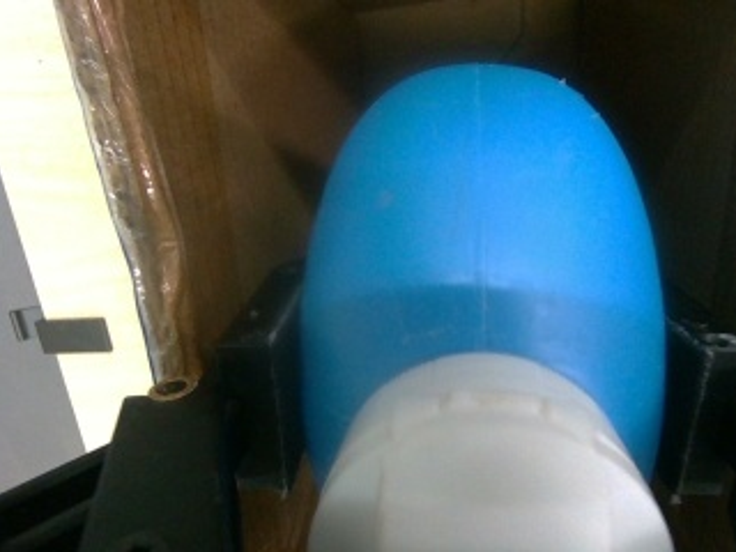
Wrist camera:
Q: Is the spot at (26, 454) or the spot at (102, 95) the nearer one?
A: The spot at (102, 95).
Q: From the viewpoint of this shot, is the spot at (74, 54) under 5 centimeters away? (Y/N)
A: N.
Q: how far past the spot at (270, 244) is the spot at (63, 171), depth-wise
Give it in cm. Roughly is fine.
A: About 18 centimeters.
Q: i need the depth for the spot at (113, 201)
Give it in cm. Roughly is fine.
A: About 7 centimeters.
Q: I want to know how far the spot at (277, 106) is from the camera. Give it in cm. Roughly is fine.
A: About 12 centimeters.
